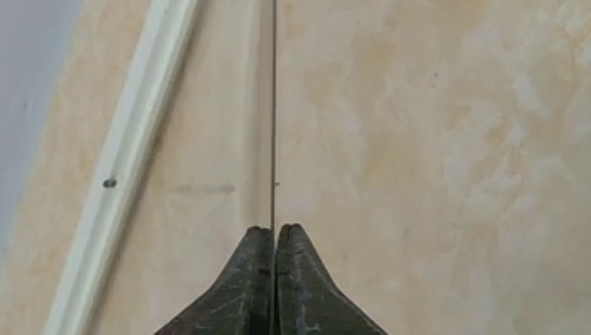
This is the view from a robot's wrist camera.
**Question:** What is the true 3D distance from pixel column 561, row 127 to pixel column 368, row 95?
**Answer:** roughly 0.087 meters

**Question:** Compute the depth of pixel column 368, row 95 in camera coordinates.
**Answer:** roughly 0.295 meters

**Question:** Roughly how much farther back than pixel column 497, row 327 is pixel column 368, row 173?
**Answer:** roughly 0.051 meters

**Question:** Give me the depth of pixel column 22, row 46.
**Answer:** roughly 0.545 meters

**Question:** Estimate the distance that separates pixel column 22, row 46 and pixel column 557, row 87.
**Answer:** roughly 0.431 meters

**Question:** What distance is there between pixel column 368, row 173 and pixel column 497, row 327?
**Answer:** roughly 0.080 meters

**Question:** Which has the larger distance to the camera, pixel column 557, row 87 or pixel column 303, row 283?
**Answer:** pixel column 557, row 87

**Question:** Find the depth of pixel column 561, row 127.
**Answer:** roughly 0.229 meters

